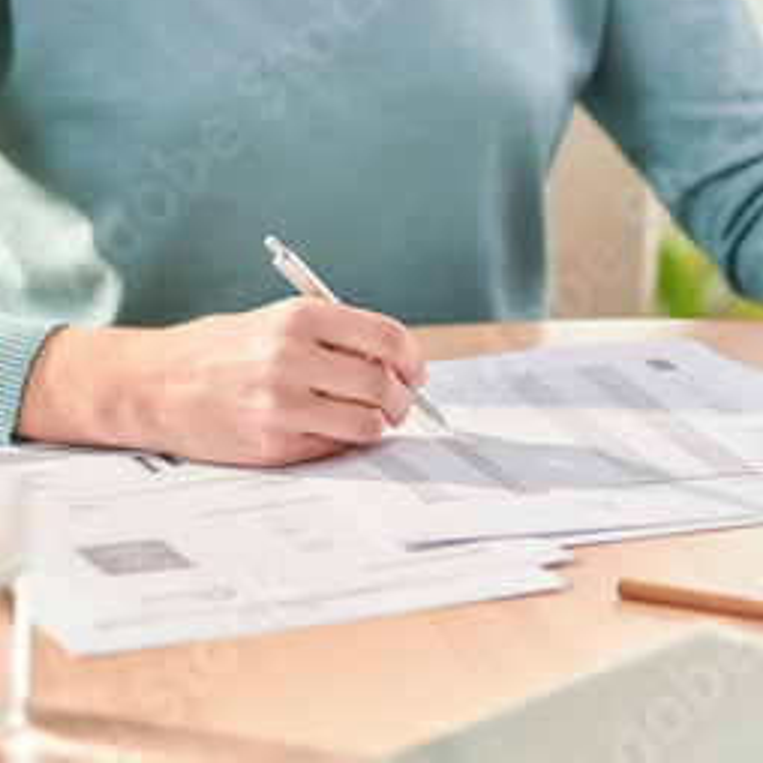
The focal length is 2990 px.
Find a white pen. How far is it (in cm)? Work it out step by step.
Location: (325, 292)
Edge pixels: (268, 238), (446, 425)
Size in the image = √((446 - 268)² + (425 - 238)²) = 258 px
Physical size ≈ 11.6 cm
Distance = focal length × physical size / size in the image = 2990 × 11.6 / 258 = 134.4 cm
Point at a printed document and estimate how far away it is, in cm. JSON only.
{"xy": [602, 449], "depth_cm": 130.2}
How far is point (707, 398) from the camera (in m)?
1.385
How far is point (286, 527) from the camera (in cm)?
119.7
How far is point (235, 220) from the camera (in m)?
1.623
